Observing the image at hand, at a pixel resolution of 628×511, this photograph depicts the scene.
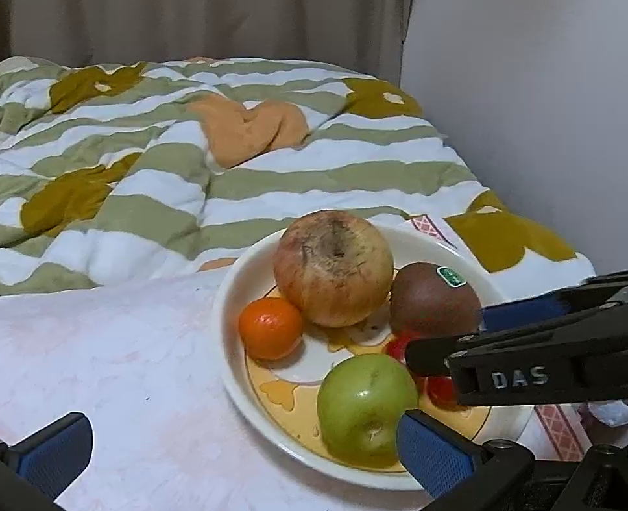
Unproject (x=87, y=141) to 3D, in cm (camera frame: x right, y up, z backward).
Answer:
(-40.0, 21.4, -79.3)

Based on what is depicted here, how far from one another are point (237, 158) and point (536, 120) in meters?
0.60

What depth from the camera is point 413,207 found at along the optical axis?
30.30 inches

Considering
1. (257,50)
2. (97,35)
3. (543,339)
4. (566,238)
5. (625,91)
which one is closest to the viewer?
(543,339)

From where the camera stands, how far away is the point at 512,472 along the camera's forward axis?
8.5 cm

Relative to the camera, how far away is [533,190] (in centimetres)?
93.0

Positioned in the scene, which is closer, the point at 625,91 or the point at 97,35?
the point at 625,91

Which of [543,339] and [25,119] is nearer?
[543,339]

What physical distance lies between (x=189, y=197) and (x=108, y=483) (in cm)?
52.0

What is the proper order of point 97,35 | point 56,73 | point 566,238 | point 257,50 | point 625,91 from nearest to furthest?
point 625,91 → point 566,238 → point 56,73 → point 97,35 → point 257,50

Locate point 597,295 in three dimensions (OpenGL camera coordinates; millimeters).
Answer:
(142, -16, -212)

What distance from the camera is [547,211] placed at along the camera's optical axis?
90.1cm

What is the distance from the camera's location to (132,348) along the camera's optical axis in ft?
0.93

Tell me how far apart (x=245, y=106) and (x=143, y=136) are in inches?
9.41

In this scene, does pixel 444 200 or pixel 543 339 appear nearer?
pixel 543 339

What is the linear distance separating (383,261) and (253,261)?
84mm

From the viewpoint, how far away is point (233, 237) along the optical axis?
2.204 ft

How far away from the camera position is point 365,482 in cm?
20.7

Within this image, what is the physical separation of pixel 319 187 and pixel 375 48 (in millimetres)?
787

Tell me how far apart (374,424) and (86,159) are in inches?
28.51

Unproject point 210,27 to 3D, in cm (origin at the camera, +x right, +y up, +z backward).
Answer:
(-27.0, 65.3, -125.0)

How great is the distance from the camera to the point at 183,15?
120.3cm

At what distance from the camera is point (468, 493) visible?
0.257 feet
